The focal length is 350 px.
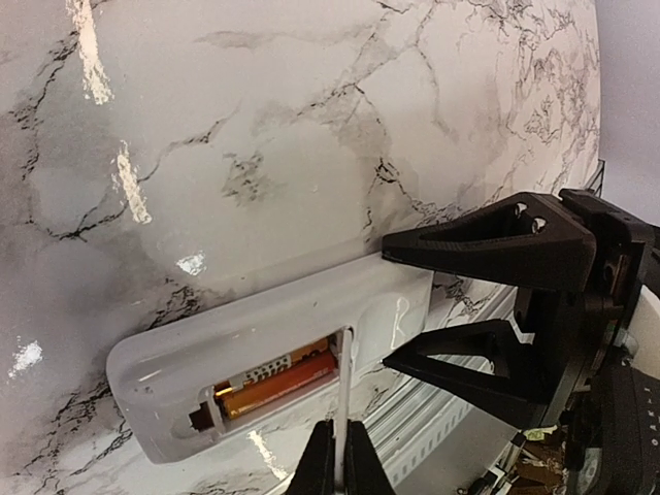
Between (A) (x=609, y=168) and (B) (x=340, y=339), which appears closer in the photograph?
(B) (x=340, y=339)

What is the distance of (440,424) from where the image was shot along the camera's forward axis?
257 millimetres

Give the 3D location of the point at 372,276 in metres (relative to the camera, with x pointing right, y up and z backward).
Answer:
(0.013, -0.008, -0.127)

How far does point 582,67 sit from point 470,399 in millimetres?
384

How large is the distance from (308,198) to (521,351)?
130 millimetres

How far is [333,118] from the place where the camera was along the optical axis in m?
0.113

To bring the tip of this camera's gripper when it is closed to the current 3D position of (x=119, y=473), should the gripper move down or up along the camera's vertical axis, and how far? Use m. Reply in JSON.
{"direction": "down", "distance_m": 0.029}

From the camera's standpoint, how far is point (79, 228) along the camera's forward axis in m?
0.073

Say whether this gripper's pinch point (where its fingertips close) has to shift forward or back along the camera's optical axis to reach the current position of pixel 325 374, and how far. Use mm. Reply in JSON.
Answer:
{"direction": "forward", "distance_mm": 26}

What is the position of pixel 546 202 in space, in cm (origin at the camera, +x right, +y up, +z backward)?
(8.8, 2.2, -12.8)

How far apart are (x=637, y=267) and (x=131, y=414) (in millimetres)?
174

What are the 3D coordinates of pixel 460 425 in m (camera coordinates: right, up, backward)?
(0.121, -0.166, -0.298)

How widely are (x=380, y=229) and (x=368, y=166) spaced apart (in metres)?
0.028

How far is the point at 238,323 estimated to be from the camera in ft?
0.316

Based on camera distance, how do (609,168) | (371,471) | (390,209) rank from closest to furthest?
1. (371,471)
2. (390,209)
3. (609,168)

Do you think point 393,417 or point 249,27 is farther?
point 393,417

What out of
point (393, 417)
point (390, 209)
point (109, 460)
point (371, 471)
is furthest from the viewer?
point (393, 417)

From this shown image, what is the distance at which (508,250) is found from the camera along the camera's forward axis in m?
0.111

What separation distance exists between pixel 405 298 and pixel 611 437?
92mm

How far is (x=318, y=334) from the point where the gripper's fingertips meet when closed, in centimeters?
3.3

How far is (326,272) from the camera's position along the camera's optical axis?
12.4cm

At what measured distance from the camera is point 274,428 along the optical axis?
5.48 inches

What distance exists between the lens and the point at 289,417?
14.2 centimetres

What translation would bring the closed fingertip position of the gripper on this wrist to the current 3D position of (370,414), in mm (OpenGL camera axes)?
(18, -38, -92)

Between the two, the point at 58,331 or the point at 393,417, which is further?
the point at 393,417

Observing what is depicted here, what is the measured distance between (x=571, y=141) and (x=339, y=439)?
0.372 m

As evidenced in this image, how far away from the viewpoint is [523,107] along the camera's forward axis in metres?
0.204
